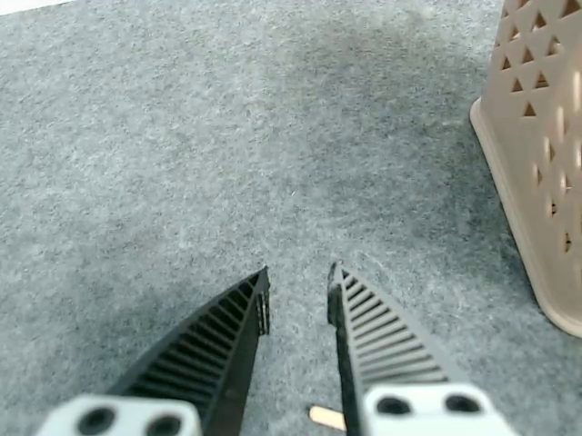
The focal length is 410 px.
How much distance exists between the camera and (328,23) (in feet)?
0.993

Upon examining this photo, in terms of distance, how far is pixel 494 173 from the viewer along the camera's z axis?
204mm

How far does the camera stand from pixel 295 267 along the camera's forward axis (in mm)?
201

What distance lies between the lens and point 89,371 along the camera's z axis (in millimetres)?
192

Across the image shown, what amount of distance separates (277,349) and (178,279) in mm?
64

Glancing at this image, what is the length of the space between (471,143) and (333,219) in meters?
0.087

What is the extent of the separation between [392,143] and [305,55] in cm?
10.2

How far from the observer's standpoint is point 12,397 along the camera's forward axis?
0.192 metres

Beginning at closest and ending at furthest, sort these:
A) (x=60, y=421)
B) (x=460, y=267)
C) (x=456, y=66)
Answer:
(x=60, y=421), (x=460, y=267), (x=456, y=66)

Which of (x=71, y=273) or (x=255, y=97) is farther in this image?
(x=255, y=97)

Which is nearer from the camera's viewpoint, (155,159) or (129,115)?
(155,159)

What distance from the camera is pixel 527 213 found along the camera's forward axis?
0.589ft

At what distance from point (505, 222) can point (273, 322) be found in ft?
0.387

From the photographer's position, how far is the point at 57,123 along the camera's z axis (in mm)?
293

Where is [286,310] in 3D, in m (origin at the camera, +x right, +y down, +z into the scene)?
(-0.001, 0.043, 0.190)

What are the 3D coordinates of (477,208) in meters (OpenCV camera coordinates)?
(0.091, -0.005, 0.200)

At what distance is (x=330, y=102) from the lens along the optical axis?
10.15 inches
